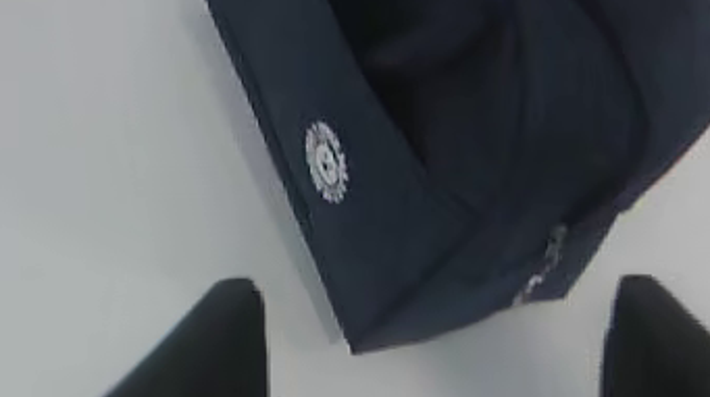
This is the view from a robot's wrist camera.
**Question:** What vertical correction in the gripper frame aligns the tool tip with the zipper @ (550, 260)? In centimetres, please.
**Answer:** 15.0 centimetres down

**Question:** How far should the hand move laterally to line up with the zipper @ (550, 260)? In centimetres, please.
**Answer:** 5.2 centimetres to the right

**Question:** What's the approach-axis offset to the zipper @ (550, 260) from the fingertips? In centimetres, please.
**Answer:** about 27.1 centimetres

